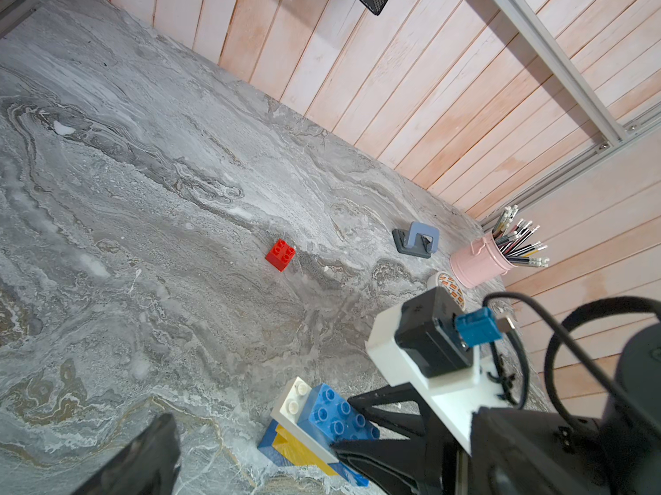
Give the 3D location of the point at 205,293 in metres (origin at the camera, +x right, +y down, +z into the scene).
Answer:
(-0.152, 0.052, 0.356)

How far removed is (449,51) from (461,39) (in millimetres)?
26

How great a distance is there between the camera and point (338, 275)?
0.497m

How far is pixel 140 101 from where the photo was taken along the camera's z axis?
444 mm

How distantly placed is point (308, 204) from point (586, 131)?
2.480 ft

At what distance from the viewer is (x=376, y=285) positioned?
53.7cm

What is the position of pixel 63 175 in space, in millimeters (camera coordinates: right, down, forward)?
(-304, -76, 333)

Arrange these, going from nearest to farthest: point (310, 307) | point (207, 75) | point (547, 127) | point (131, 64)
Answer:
1. point (310, 307)
2. point (131, 64)
3. point (207, 75)
4. point (547, 127)

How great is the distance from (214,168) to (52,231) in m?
0.216

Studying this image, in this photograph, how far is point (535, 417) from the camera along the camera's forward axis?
164 millimetres

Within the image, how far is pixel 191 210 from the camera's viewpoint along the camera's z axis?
0.401 meters

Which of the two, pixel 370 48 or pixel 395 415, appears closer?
pixel 395 415

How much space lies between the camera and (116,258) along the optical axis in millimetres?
321

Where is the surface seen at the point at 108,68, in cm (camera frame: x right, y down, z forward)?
(-33.2, -25.2, 44.2)

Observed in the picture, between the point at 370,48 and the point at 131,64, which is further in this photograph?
the point at 370,48

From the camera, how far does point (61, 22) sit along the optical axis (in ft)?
1.430

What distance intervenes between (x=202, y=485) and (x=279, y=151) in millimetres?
485

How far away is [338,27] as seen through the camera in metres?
0.574

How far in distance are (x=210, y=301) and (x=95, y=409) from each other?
139mm

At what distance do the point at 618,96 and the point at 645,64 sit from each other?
6.5 cm

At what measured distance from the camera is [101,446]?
24.3 cm

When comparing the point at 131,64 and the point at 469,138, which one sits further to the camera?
the point at 469,138

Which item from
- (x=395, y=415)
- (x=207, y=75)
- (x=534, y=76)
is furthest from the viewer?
(x=534, y=76)
